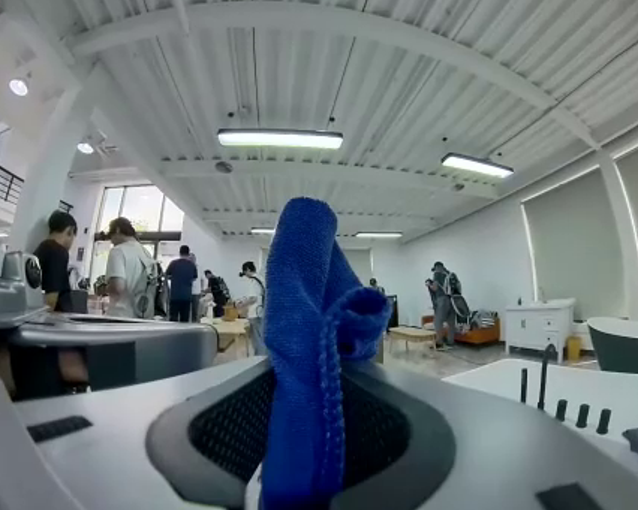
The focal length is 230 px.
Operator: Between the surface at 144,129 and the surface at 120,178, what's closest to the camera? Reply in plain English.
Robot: The surface at 144,129, it seems.
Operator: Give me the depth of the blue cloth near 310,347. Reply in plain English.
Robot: Maybe 8 centimetres.
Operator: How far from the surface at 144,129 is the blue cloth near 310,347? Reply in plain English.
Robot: I'd say 303 centimetres.
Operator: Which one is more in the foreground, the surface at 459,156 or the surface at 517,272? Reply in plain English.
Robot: The surface at 459,156 is closer to the camera.
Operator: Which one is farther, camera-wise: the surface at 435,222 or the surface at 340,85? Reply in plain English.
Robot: The surface at 435,222 is further away.
